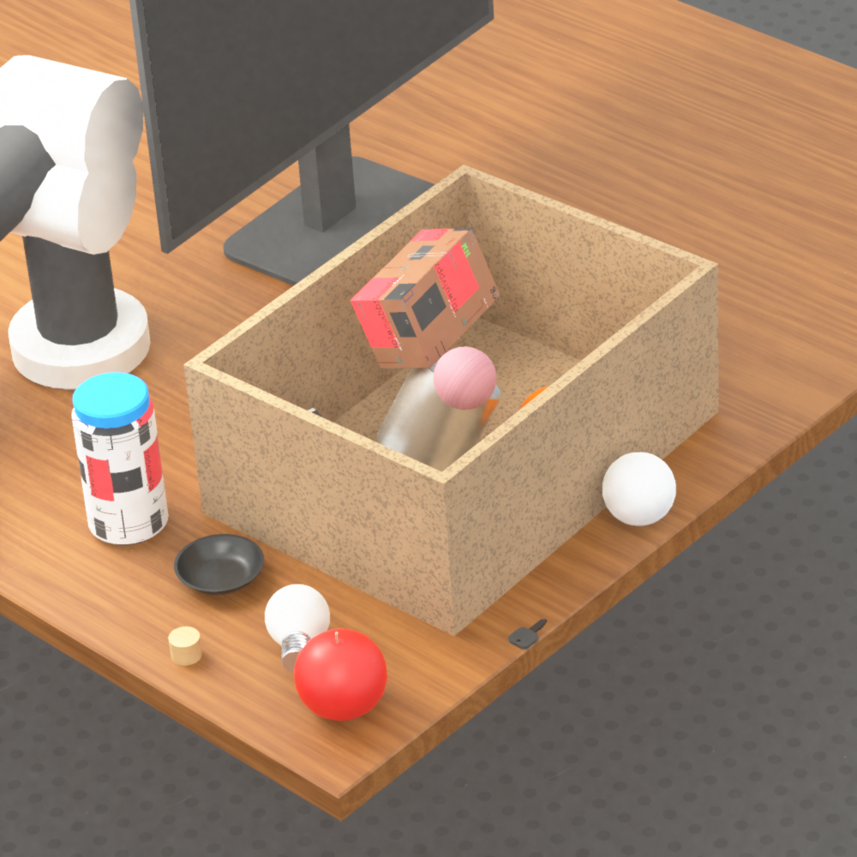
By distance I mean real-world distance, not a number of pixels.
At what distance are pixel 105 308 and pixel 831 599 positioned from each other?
3.645ft

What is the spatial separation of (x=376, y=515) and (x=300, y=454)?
9.0 centimetres

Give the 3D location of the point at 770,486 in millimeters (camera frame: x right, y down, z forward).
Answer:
(425, 72, 4078)

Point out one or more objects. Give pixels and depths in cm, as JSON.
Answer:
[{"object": "ball", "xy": [464, 378], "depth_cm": 291.5}, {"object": "jar", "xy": [119, 458], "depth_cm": 293.2}]

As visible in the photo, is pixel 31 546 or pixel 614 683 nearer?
pixel 31 546

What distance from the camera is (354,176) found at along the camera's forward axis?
3457 millimetres

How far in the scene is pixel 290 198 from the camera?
343.1cm

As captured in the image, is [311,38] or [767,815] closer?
[311,38]

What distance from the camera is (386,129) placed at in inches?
139.65

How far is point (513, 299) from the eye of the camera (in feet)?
10.506

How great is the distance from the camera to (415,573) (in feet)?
9.389

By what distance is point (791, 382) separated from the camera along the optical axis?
10.301 ft

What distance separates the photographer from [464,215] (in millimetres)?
3179

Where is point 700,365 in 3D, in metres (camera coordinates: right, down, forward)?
(0.253, -0.059, 3.050)

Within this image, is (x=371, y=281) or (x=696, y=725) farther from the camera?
(x=696, y=725)

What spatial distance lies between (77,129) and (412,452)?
436 mm

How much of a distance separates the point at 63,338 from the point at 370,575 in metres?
0.471

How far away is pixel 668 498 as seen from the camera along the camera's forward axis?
2.948 metres
